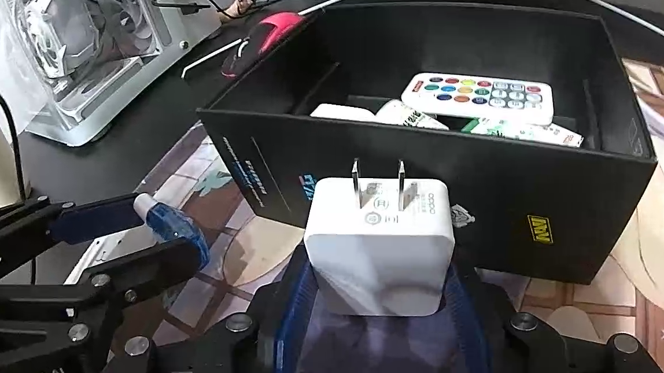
If a marble started at the white remote and rolled straight toward the right edge of the photo, would it cross the photo's centre line?
no
Is the black box at (548, 210)'s pixel x-coordinate less than half the image width?
no
If a spotlight crossed the photo starting at the right edge, would it light the white remote after or before lighting the centre?
before
To hold on to the part of the black box at (548, 210) with a single half-width crop, which side should I cut away, left or right?
left
